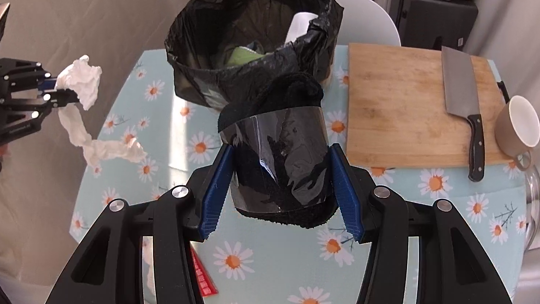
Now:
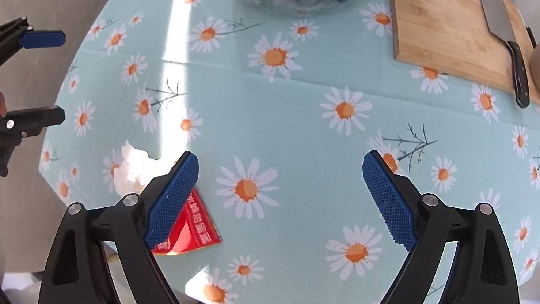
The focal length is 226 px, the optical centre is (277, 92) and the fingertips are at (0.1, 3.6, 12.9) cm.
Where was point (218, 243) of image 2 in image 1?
[216, 294]
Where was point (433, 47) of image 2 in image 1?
[379, 150]
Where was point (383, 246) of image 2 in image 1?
[332, 300]
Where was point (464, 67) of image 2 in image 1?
[411, 161]
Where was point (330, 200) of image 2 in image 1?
[289, 270]
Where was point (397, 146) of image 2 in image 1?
[341, 233]
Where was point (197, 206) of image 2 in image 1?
[200, 271]
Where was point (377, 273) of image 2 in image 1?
out of view
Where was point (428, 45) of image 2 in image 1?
[375, 149]
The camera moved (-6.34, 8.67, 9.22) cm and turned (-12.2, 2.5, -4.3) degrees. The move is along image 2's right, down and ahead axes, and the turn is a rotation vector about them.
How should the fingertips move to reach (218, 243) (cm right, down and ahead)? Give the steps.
In image 1: (216, 294)
Lens distortion: too large to triangulate
Depth by eye ~ 19.0 cm
Right of the camera ~ -6.1 cm
Down from the camera ~ 15.7 cm
Offset = (right, down, depth) - fingertips = (-6.1, 15.7, 19.0) - (0.1, 3.6, 12.9) = (-6.2, 12.1, 6.1) cm
If I closed now, would that point be between the fingertips? no
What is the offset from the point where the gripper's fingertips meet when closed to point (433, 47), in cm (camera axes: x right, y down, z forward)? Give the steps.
In image 1: (379, 150)
Lens distortion: too large to triangulate
Depth by eye ~ 23.5 cm
Right of the camera ~ 20.0 cm
Down from the camera ~ -5.8 cm
Offset = (right, down, depth) - fingertips = (20.0, -5.8, 23.5) - (0.1, 3.6, 12.9) = (19.9, -9.4, 10.6) cm
If I closed now, would that point be between the fingertips? no
